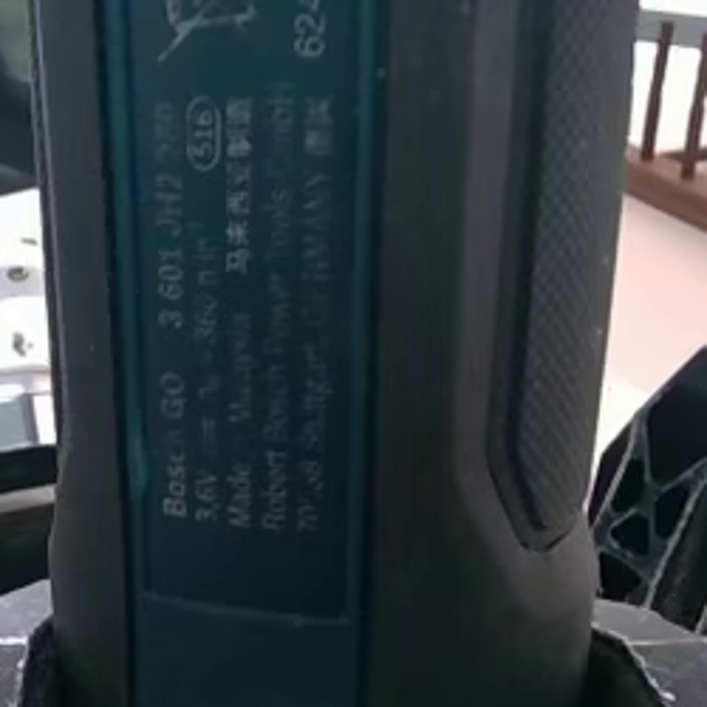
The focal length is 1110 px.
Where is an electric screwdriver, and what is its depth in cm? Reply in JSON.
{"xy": [335, 43], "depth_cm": 5.7}
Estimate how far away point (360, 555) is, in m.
0.06
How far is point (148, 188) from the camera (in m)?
0.06
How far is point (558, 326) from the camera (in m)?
0.06
